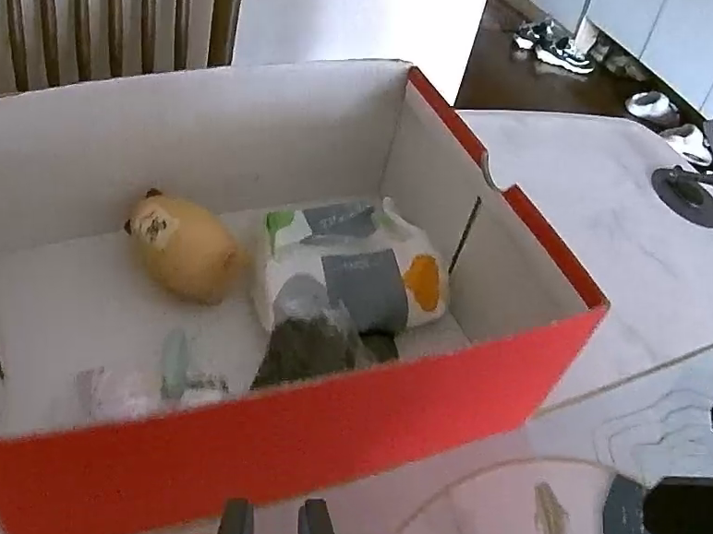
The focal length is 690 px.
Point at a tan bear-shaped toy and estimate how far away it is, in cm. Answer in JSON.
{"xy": [185, 243], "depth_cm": 37.0}
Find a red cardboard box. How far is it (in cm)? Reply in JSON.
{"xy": [283, 452], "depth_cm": 28.3}
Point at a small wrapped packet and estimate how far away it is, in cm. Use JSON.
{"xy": [110, 392], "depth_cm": 30.2}
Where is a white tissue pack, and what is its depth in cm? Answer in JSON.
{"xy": [355, 275], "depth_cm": 37.6}
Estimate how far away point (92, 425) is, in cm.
22.0
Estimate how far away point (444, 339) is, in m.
0.405
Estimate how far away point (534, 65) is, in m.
2.352
